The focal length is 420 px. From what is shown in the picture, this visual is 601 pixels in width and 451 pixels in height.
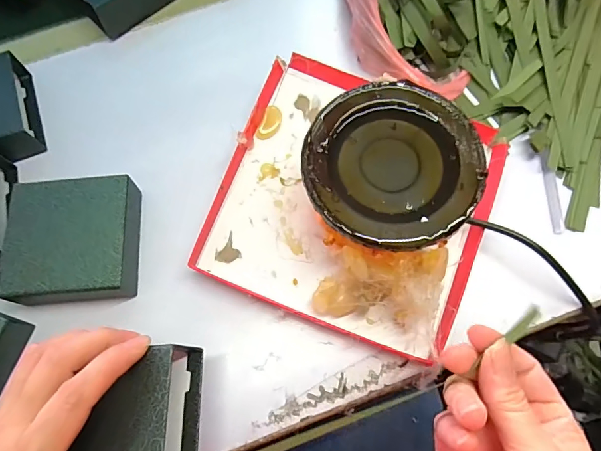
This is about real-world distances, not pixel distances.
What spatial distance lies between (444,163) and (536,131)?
0.14 m

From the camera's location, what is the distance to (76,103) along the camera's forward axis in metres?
0.40

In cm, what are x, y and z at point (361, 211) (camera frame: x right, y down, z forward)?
(3.9, -0.9, 27.4)

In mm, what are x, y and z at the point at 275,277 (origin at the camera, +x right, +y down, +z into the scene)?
(-20, 40, 330)

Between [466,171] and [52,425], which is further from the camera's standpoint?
[466,171]

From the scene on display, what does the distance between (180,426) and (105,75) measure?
0.34 metres

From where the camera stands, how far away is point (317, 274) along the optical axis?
0.33 m

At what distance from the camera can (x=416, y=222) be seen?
0.27 m

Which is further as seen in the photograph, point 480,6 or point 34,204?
point 480,6

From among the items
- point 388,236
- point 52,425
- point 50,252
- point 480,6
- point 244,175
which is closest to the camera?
point 52,425

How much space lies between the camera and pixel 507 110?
0.38m

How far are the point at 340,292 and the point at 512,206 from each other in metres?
0.17

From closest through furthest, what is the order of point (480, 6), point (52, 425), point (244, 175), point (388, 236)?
point (52, 425) < point (388, 236) < point (244, 175) < point (480, 6)

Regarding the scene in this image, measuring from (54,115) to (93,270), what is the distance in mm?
189

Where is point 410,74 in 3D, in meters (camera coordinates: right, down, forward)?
(0.095, -0.131, 0.371)

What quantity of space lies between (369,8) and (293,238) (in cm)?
21.3

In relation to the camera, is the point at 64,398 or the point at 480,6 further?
the point at 480,6

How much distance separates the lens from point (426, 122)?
0.956 feet

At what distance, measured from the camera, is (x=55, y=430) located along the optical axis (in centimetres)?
20.6

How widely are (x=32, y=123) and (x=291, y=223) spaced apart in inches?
10.28

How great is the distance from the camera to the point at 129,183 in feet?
1.07

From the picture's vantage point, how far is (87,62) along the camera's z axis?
411 millimetres

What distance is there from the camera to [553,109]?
375 millimetres
